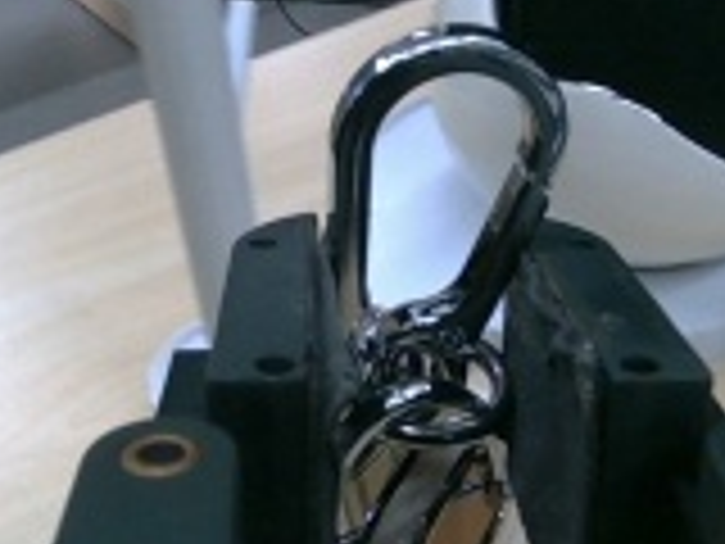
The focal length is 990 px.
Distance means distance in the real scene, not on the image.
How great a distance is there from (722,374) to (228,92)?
0.567ft

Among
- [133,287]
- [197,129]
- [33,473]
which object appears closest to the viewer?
[197,129]

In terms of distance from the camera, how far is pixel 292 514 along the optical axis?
78mm

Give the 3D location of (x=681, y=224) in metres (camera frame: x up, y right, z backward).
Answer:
(0.013, 0.088, -0.273)

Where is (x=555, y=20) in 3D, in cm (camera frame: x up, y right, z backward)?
(7.3, 5.5, -28.2)

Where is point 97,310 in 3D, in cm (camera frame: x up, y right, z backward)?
(-1.3, -9.2, -34.0)

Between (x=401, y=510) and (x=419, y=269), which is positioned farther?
(x=419, y=269)

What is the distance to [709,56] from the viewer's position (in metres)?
0.290

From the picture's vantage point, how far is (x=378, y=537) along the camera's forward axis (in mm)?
89

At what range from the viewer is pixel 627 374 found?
76 mm

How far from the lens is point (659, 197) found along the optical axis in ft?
0.874

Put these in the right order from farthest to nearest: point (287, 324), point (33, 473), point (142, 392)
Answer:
point (142, 392)
point (33, 473)
point (287, 324)

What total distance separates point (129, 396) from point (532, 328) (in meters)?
0.234

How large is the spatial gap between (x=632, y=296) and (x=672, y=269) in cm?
23.6

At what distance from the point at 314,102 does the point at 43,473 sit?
21.8 centimetres

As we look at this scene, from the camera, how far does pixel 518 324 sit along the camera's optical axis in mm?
97

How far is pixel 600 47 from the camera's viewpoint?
0.286 m

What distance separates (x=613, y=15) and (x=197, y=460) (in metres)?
0.245

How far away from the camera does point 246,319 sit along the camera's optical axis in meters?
0.085

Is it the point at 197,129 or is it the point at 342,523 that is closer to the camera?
the point at 342,523

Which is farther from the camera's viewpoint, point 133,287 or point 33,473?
point 133,287

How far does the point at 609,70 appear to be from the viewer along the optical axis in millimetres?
290
